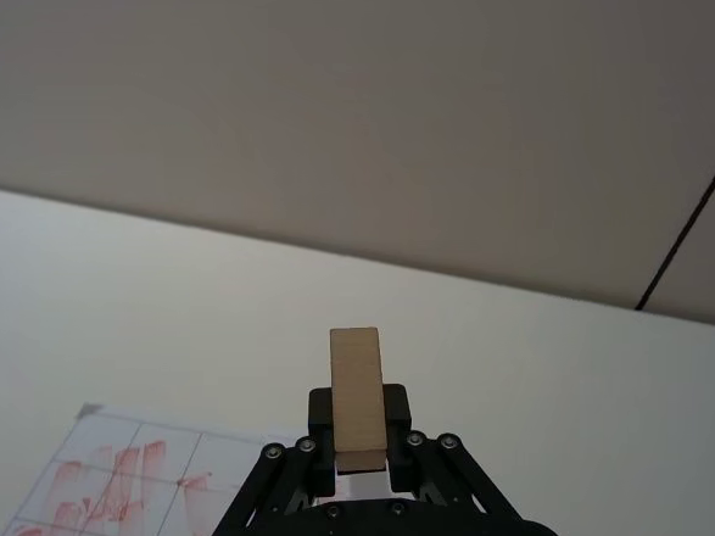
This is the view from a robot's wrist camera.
Looking at this photo, is the surface at (692, 35) or the surface at (188, 266) farther from where the picture was taken? Answer in a sentence.
Between the surface at (692, 35) and the surface at (188, 266), the one lying at greater depth is the surface at (188, 266).
Let me check the distance from the surface at (681, 224) to the surface at (250, 383). (Unit: cm) Answer in a sentence.
In the real scene, the surface at (681, 224) and the surface at (250, 383) are separated by 31.4 cm, point to point.
Could you estimate how far the surface at (680, 256) is from the camera in cm? Answer in a sentence.
The surface at (680, 256) lies at roughly 35.2 cm from the camera.
Which is nearest the camera out of the surface at (277, 217) and the surface at (675, 183)? Answer in a sentence.
The surface at (277, 217) and the surface at (675, 183) differ in depth, and the closer of them is the surface at (675, 183).
Using depth, how far is the surface at (675, 183) from the surface at (680, 256) in cm? Answer in a sentence.
The actual distance between the surface at (675, 183) and the surface at (680, 256) is close to 6.3 cm.
The surface at (250, 383) — depth in cm? Answer in a sentence.
The surface at (250, 383) appears at a camera distance of 31.3 cm.
In the actual world, the surface at (188, 266) is how far from the surface at (277, 217) in cm? Answer in a sentence.
From the surface at (188, 266) to the surface at (277, 217) it is 8.5 cm.
